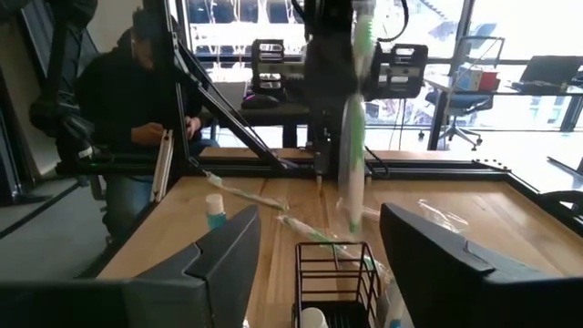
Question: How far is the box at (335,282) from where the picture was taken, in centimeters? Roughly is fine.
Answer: 38

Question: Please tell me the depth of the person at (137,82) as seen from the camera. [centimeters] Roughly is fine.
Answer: 121

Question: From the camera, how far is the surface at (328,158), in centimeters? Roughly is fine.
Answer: 68

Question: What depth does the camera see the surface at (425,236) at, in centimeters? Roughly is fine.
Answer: 8

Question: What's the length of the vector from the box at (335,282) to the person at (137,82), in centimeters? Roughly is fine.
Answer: 120

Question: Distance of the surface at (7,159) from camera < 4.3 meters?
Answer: yes

